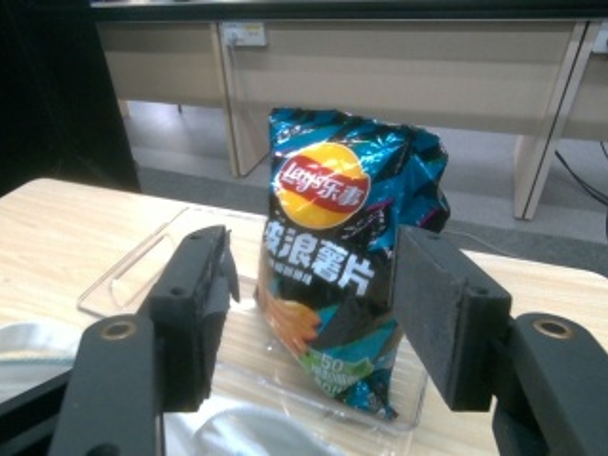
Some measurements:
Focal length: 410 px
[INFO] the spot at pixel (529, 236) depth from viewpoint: 151.0 cm.
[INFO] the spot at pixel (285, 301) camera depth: 28.6 cm.
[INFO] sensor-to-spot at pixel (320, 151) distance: 27.2 cm.
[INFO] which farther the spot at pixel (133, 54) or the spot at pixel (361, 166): The spot at pixel (133, 54).
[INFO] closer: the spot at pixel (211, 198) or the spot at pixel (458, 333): The spot at pixel (458, 333).
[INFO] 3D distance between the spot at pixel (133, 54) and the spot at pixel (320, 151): 173.9 cm.
